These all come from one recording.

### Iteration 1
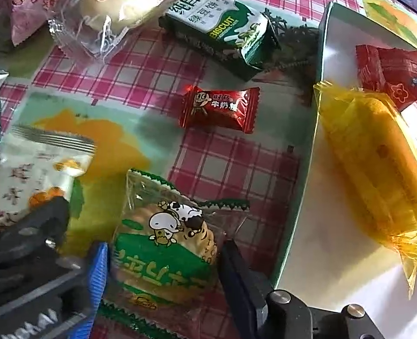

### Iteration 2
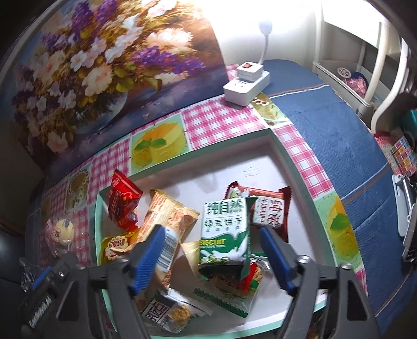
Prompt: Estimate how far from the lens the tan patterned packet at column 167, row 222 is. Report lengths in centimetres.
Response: 15.2 cm

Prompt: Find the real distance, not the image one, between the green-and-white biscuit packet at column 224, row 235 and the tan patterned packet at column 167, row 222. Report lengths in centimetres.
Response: 5.9 cm

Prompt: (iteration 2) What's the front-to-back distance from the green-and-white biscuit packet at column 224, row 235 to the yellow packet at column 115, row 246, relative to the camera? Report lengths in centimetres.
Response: 3.0 cm

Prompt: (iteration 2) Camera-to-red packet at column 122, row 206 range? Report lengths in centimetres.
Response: 17.5 cm

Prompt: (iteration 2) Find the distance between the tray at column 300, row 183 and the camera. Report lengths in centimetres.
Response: 16.8 cm

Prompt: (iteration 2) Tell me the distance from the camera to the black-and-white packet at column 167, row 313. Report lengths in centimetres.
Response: 12.6 cm

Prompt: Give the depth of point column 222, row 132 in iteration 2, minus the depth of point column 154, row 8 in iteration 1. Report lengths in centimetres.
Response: 9.4 cm

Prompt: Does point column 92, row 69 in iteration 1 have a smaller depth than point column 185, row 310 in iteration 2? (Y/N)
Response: N

